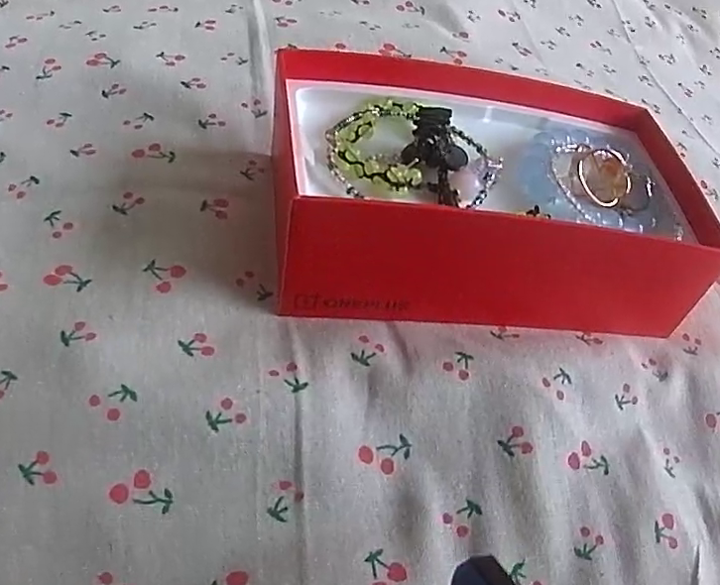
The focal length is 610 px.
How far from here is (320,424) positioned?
0.189 metres

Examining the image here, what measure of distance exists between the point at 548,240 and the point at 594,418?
0.226ft

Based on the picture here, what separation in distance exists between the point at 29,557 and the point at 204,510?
0.055 metres

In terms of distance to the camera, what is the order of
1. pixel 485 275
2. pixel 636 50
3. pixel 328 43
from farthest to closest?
pixel 636 50
pixel 328 43
pixel 485 275

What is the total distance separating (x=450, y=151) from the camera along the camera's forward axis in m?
0.227

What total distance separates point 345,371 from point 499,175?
0.097 metres

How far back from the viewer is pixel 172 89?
0.279 m

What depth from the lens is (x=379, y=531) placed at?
0.568 feet

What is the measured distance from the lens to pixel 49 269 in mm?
203

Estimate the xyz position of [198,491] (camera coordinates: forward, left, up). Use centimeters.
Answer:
(16.8, 4.6, -5.8)

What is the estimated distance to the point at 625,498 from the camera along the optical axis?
198 millimetres

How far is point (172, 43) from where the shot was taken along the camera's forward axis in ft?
1.004

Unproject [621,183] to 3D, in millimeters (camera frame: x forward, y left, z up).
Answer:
(234, -109, 47)

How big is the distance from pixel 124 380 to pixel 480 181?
0.143 metres

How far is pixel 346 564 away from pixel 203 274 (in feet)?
0.370

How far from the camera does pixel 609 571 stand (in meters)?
0.178

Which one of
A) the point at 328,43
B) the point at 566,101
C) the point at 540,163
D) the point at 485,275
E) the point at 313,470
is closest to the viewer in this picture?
the point at 313,470

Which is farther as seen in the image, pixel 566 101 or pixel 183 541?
pixel 566 101

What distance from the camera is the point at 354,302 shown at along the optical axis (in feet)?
0.703

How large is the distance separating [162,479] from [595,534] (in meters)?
0.146

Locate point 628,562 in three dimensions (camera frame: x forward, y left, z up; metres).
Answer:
(0.181, -0.098, -0.084)

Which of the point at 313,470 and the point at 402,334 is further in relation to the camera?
the point at 402,334

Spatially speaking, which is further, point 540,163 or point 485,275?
point 540,163
